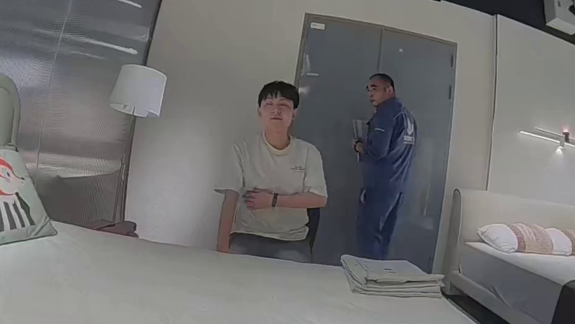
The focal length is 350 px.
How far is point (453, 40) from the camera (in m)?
2.949
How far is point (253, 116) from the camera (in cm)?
279.2
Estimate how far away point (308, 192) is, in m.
1.523
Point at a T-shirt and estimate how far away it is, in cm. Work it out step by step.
Position in the image: (295, 168)
Edges: (225, 178), (326, 194)
Size in pixels = √((326 - 225)² + (194 - 178)²) = 102 px
Real size ≈ 44.6 cm
Depth = focal length · real size / size in pixels = 350 · 44.6 / 102 = 153.0 cm
